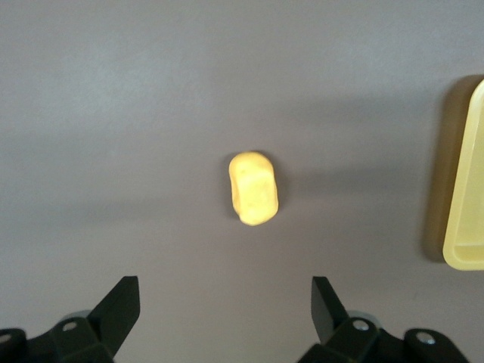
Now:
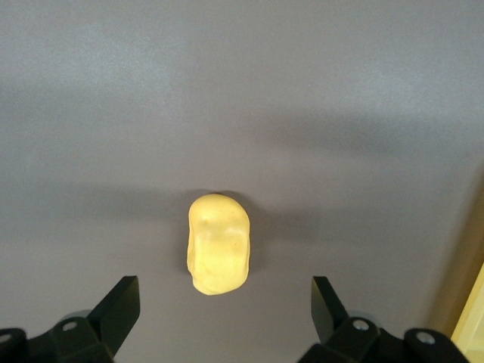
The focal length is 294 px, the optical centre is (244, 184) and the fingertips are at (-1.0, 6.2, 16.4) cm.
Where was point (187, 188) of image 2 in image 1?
[225, 153]
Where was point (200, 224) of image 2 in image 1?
[238, 173]
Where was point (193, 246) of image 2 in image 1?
[236, 191]
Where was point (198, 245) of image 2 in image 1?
[240, 188]
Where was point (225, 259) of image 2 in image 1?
[260, 194]
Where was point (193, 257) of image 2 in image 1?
[237, 198]
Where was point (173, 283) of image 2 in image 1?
[224, 224]
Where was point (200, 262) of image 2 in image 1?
[243, 199]
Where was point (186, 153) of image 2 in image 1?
[221, 128]
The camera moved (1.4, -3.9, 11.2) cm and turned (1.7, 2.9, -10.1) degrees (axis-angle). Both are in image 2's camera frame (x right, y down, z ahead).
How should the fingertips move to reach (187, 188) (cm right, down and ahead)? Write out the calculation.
Same point in image 1: (225, 153)
Lens distortion: small
Corrected for the turn = (225, 153) rotated by (-1.7, -2.9, 10.1) degrees = (215, 157)
Parallax in y = 157 − 188 = -31 px
Pixels from centre = 157 − 184 = -27 px
Depth = (focal length × move down − pixels from centre × move ahead) / parallax = (294 × (-3.9) − (-27) × 11.2) / (-31) = (-1146.6 − (-302.4)) / (-31) = -844.2 / (-31) = 27.2 cm
Right of the camera = (x − centre x) × depth / focal length = (187 − 244) × 27.2 / 294 = -5.3 cm
Down from the camera = (y − centre y) × depth / focal length = (188 − 184) × 27.2 / 294 = 0.4 cm
Offset = (right, down, depth) − fingertips = (-5.3, 0.4, 27.2) − (-1.0, 6.2, 16.4) = (-4.3, -5.8, 10.8) cm
Is that point where the fingertips would close? no
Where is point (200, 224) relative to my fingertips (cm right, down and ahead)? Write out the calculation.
Same point in image 1: (238, 173)
Lens distortion: small
Corrected for the turn = (238, 173) rotated by (-1.7, -2.9, 10.1) degrees = (224, 179)
Parallax in y = 179 − 224 = -45 px
Pixels from centre = 179 − 184 = -5 px
Depth = (focal length × move down − pixels from centre × move ahead) / parallax = (294 × (-3.9) − (-5) × 11.2) / (-45) = (-1146.6 − (-56)) / (-45) = -1090.6 / (-45) = 24.2 cm
Right of the camera = (x − centre x) × depth / focal length = (200 − 244) × 24.2 / 294 = -3.6 cm
Down from the camera = (y − centre y) × depth / focal length = (224 − 184) × 24.2 / 294 = 3.3 cm
Offset = (right, down, depth) − fingertips = (-3.6, 3.3, 24.2) − (-1.0, 6.2, 16.4) = (-2.6, -2.9, 7.8) cm
Is that point where the fingertips would close? no
